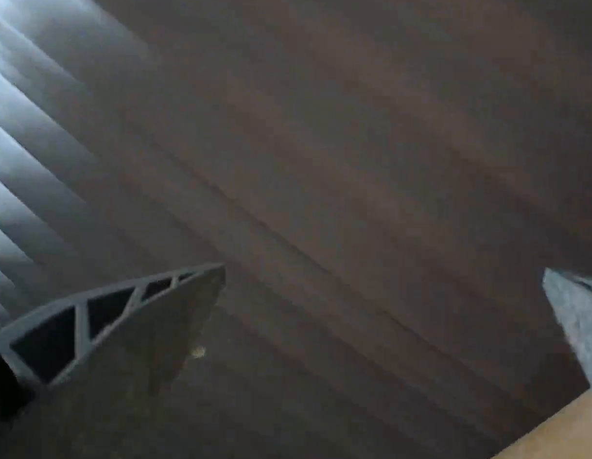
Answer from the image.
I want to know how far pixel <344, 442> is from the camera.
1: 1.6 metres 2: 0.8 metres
1
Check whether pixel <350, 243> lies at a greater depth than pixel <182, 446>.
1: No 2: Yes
1
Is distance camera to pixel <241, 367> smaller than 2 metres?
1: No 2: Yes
2
